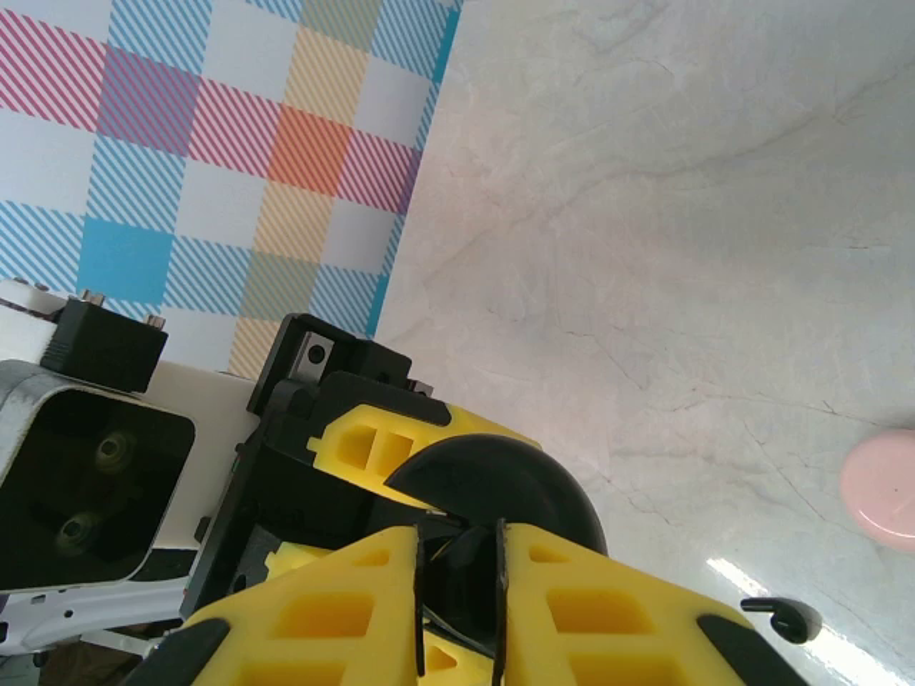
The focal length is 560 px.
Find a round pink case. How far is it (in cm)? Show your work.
Position in the image: (879, 490)
Opposite edges: (877, 435), (877, 540)
Span in the image = 540 - 435 = 105 px
Real span ≈ 4.4 cm
Depth = focal length × real span / span in the image = 560 × 4.4 / 105 = 23.5 cm
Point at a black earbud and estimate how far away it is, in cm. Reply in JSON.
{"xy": [791, 620], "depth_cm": 26.8}
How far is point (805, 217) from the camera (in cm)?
29.0
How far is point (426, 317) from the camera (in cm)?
62.4
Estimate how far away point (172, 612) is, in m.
0.425
